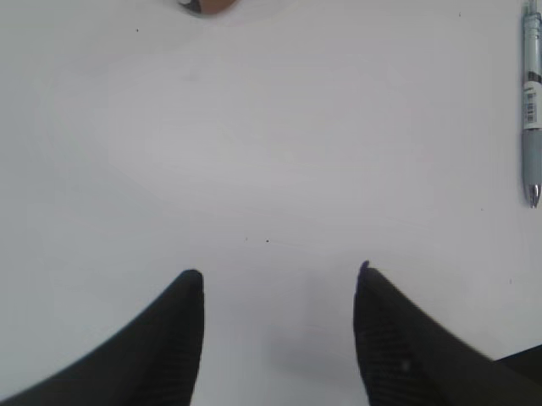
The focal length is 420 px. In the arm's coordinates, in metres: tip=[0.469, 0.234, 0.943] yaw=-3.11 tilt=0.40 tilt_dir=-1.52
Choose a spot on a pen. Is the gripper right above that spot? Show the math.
Pen: at (531, 137)
Where the gripper would land: (276, 241)
Error right in the image ≈ 0.178 m
Error up in the image ≈ 0.075 m
Image right, in the arm's axes = (cos(yaw), sin(yaw)) = (cos(-3.11), sin(-3.11)) = (-1.000, -0.032)
Image up, in the arm's axes = (-sin(yaw), cos(yaw)) = (0.032, -1.000)
Move = error right · image right + error up · image up = 0.178 · (-1.000, -0.032) + 0.075 · (0.032, -1.000) = (-0.176, -0.081) m
New position = tip + move = (0.469, 0.234) + (-0.176, -0.081) = (0.293, 0.153) m
Length of the move = √((-0.176)² + (-0.081)²) = 0.194 m
Lined up (within 0.02 m)? 0.194 ≥ 0.02, so no
